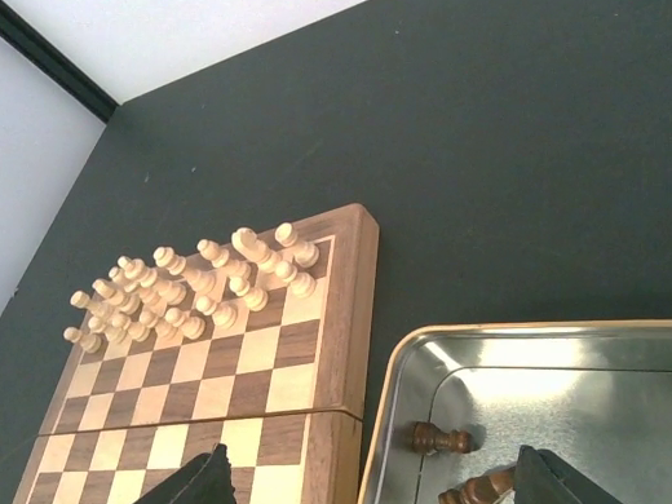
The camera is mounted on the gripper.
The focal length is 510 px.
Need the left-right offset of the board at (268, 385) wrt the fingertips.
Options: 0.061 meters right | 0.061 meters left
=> 0.061 meters left
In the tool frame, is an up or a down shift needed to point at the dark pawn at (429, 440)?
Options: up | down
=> down
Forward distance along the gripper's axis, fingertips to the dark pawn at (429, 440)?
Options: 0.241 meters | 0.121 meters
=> 0.121 meters
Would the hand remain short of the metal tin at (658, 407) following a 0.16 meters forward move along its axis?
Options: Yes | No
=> No
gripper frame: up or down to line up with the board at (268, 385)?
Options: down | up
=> down
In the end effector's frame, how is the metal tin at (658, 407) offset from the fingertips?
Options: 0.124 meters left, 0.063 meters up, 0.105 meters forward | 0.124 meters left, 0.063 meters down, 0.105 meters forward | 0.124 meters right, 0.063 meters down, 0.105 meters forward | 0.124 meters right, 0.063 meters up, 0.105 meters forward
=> 0.124 meters right, 0.063 meters down, 0.105 meters forward
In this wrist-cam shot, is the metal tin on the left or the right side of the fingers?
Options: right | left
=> right
